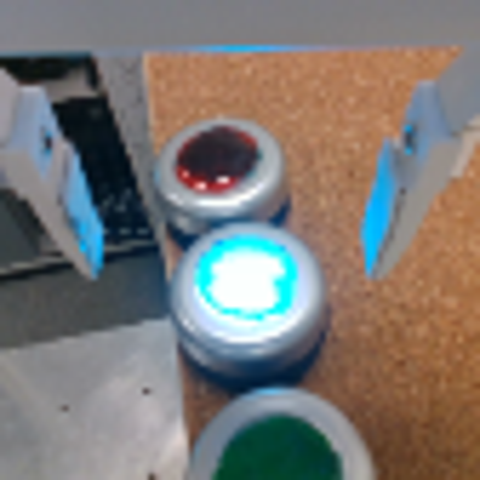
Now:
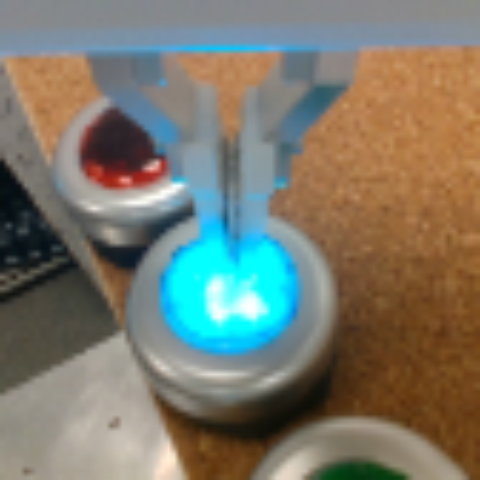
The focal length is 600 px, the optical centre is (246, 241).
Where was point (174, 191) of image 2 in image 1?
[234, 202]
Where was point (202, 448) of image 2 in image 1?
[201, 392]
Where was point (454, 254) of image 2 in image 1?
[432, 309]
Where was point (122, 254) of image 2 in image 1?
[186, 238]
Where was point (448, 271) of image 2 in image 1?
[423, 320]
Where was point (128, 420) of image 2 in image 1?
[158, 392]
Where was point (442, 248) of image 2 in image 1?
[426, 302]
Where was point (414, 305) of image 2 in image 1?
[388, 338]
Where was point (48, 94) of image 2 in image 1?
[170, 105]
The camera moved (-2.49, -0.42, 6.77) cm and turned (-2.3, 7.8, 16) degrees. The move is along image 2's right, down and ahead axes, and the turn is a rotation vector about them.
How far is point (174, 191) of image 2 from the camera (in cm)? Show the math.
In image 1: (234, 202)
Lens distortion: small
Without the rotation = (234, 202) rotated by (2.3, -7.8, -16) degrees = (139, 194)
Disparity in x = 139 - 174 = -35 px
Pixels from centre = 139 - 246 = -107 px
Depth = (focal length * move right - pixels from centre * move ahead) / disparity = (600 * (-2.49) - (-107) * 6.77) / (-35) = (-1494 - (-724.39)) / (-35) = -769.61 / (-35) = 22.0 cm
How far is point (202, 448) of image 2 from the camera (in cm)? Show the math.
In image 1: (201, 392)
Lens distortion: small
Without the rotation = (201, 392) rotated by (2.3, -7.8, -16) degrees = (160, 387)
Disparity in y = 387 - 448 = -61 px
Pixels from centre = 387 - 241 = 146 px
Depth = (focal length * move down - pixels from centre * move ahead) / disparity = (600 * (-0.42) - 146 * 6.77) / (-61) = (-252 - 988.42) / (-61) = -1240.42 / (-61) = 20.3 cm
